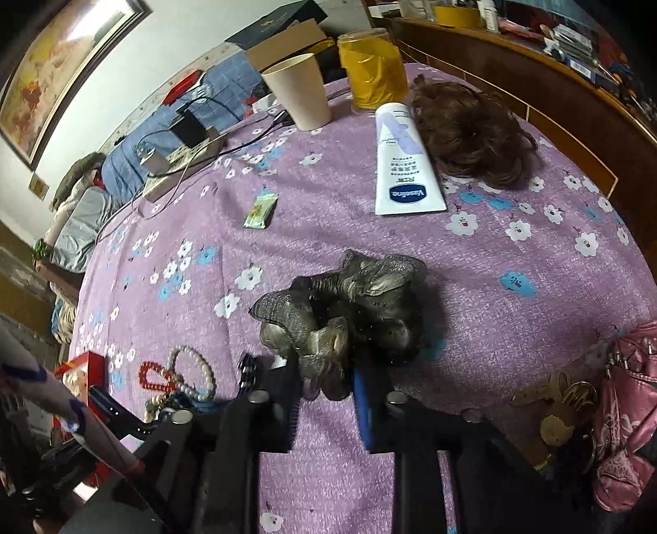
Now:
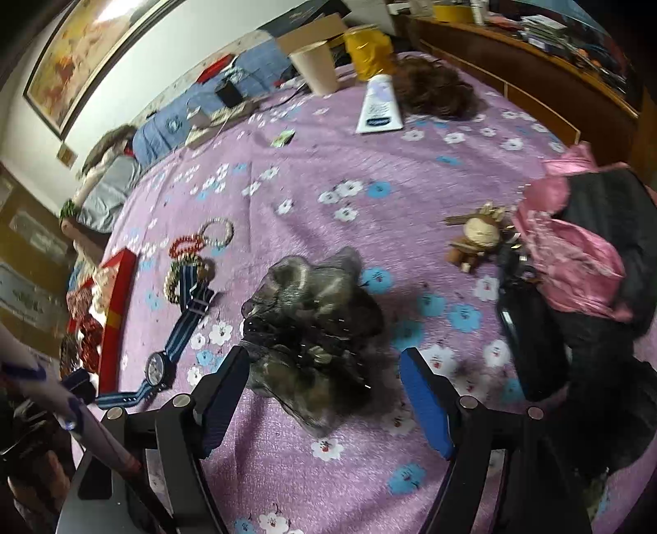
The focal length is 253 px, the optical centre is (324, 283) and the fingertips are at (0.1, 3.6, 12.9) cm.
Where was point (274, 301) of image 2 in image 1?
out of view
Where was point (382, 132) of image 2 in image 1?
[415, 215]
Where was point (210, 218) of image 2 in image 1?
[179, 344]
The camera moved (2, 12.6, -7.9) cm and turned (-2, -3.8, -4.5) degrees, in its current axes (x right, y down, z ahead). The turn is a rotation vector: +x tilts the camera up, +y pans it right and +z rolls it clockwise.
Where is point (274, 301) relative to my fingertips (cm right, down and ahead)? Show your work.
Same point in image 1: out of view, so can't triangulate
Depth by eye ≈ 13.6 cm
Right of the camera = (x - centre x) · depth / focal length = (274 - 324) · 13.6 / 253 = -2.7 cm
Down from the camera = (y - centre y) · depth / focal length = (301 - 283) · 13.6 / 253 = 1.0 cm
From the fingertips = (right, down, depth) - fingertips = (-2.7, 1.0, 13.6) - (0.1, 3.6, 12.9) = (-2.8, -2.6, 0.7) cm
If I closed now, would that point be between the fingertips? no
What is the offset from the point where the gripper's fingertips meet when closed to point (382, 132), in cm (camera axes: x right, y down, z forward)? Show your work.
Same point in image 1: (415, 215)
Lens distortion: too large to triangulate
Depth by eye ≈ 25.8 cm
Right of the camera ≈ 6.9 cm
Down from the camera ≈ -18.0 cm
From the fingertips = (right, down, depth) - fingertips = (6.9, -18.0, 25.8) - (0.1, 3.6, 12.9) = (6.8, -21.6, 12.9) cm
If I closed now, would that point be between the fingertips? no
